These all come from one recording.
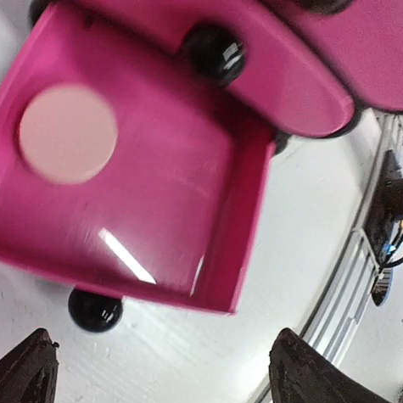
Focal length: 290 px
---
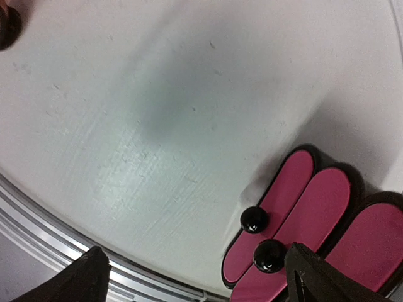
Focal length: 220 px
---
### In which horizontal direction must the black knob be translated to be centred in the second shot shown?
left

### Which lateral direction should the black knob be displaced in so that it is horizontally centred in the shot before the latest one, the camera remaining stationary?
right

